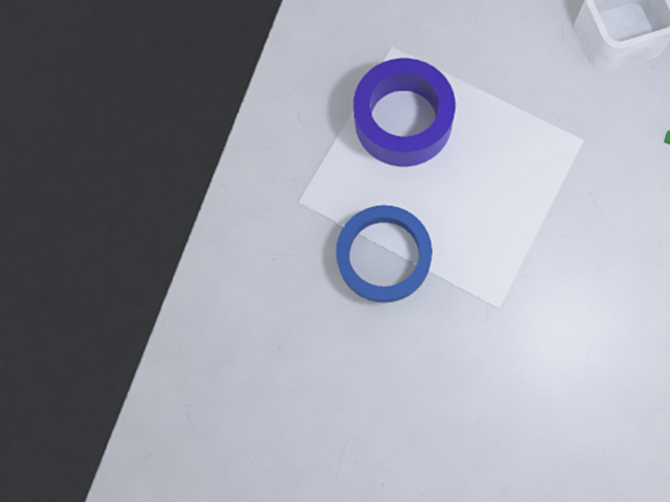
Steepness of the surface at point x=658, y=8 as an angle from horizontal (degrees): 90
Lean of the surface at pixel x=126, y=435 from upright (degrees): 90
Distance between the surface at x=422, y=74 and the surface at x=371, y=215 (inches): 6.6
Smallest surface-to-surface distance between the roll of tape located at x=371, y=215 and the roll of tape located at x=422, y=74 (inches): 2.1
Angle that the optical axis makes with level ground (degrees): 76
